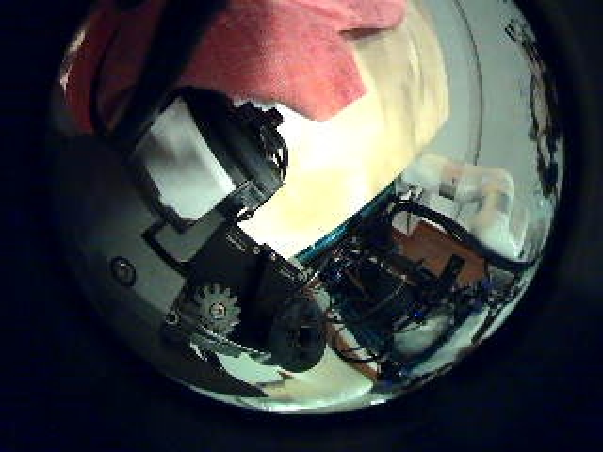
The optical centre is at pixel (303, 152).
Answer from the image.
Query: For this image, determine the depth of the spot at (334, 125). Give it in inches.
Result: 6.7 inches.
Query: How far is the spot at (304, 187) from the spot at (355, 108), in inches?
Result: 4.8 inches.
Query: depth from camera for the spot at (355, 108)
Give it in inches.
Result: 7.0 inches.
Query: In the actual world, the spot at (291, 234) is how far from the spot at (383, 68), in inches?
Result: 11.3 inches.
